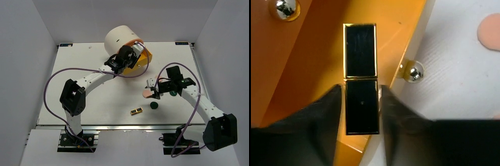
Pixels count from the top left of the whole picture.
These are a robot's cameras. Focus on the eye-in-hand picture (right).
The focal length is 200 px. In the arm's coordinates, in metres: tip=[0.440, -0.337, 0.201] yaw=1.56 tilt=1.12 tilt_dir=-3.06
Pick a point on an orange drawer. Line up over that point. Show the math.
Orange drawer: at (397, 9)
Where the gripper would land: (360, 89)
Offset right in the image: about 0.025 m
Offset up in the image: about 0.108 m
Image right, in the arm's axes = (cos(yaw), sin(yaw)) = (cos(1.56), sin(1.56)) = (0.011, 1.000)
Image up, in the arm's axes = (-sin(yaw), cos(yaw)) = (-1.000, 0.011)
Move = offset right * image right + offset up * image up = 0.025 * (0.011, 1.000) + 0.108 * (-1.000, 0.011) = (-0.108, 0.026) m
Target = tip + move = (0.440, -0.337) + (-0.108, 0.026) = (0.332, -0.311) m
Length of the move = sqrt((-0.108)^2 + 0.026^2) = 0.111 m
Lined up before the move (within 0.02 m)? 0.111 >= 0.02, so no
